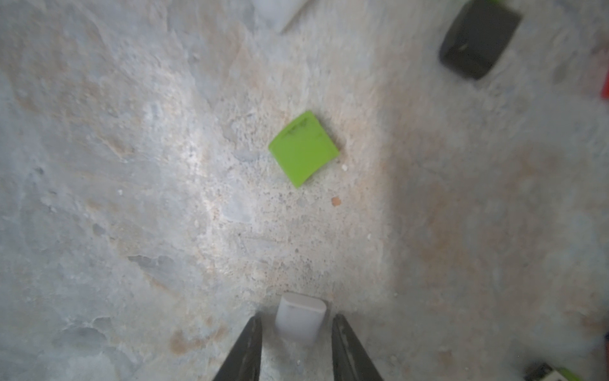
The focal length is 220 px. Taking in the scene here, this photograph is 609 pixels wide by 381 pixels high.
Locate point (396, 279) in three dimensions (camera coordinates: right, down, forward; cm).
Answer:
(3.9, 3.6, 9.2)

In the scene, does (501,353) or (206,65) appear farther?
(501,353)

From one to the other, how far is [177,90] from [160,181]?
3.2 cm

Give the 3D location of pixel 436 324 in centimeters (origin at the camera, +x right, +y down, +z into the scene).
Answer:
(6.0, 5.7, 9.7)

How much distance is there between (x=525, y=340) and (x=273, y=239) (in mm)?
123

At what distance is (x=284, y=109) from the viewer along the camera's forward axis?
0.257 ft

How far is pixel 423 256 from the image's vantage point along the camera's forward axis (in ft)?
0.298

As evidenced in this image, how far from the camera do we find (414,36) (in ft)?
0.247

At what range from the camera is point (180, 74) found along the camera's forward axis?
0.075 meters

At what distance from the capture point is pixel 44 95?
7.5 cm

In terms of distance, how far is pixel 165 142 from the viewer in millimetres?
80

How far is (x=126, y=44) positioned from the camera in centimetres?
7.3

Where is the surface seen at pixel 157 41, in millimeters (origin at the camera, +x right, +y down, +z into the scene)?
(-50, -47, 73)

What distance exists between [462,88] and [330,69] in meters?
0.046

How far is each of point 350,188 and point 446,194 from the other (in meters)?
0.037

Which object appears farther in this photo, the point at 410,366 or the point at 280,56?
the point at 410,366

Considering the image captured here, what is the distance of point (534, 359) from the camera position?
101 mm

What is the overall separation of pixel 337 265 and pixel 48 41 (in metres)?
0.128

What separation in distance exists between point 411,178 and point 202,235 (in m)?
0.086

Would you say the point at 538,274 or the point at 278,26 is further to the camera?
the point at 538,274

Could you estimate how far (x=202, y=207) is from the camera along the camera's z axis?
8.5 centimetres
